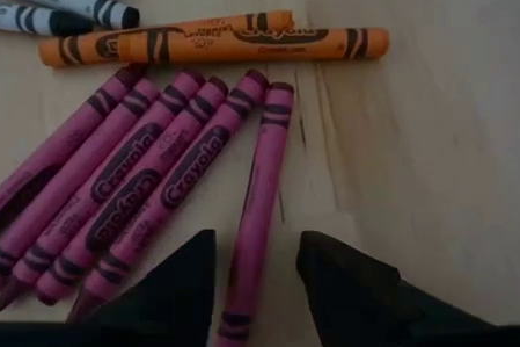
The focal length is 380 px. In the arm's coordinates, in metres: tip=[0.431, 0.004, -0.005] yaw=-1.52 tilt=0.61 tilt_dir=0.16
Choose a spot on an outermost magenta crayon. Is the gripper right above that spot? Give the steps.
Outermost magenta crayon: pixel (251, 222)
Going straight down, the gripper lands at: (267, 248)
Offset right in the image ~ -0.004 m
Offset up in the image ~ 0.007 m
Image right, in the arm's axes = (cos(yaw), sin(yaw)) = (cos(-1.52), sin(-1.52)) = (0.051, -0.999)
Image up, in the arm's axes = (-sin(yaw), cos(yaw)) = (0.999, 0.051)
Move = offset right * image right + offset up * image up = -0.004 * (0.051, -0.999) + 0.007 * (0.999, 0.051) = (0.007, 0.004) m
Target = tip + move = (0.431, 0.004) + (0.007, 0.004) = (0.438, 0.008) m
Distance to move = sqrt(0.007**2 + 0.004**2) = 0.008 m
Lined up (within 0.02 m)? 0.008 < 0.02, so yes
